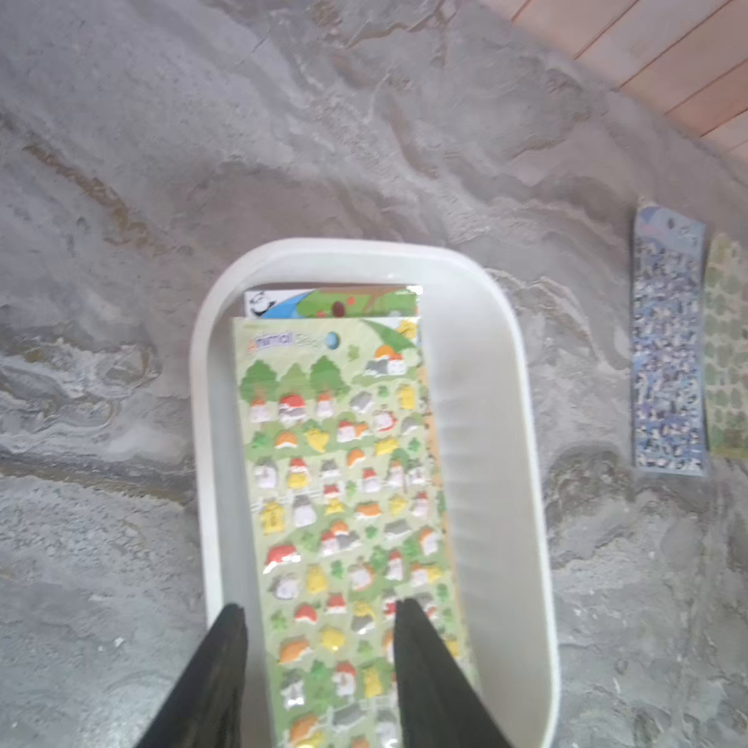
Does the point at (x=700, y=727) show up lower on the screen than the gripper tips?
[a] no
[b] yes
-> [b] yes
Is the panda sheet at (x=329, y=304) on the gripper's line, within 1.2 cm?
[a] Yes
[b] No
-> [b] No
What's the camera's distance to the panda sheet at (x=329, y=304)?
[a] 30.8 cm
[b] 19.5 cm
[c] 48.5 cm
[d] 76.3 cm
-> [b] 19.5 cm
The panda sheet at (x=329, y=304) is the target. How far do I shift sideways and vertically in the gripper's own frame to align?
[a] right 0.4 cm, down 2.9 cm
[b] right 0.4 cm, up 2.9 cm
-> [b] right 0.4 cm, up 2.9 cm
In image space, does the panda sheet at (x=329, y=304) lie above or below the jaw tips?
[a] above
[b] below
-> [a] above
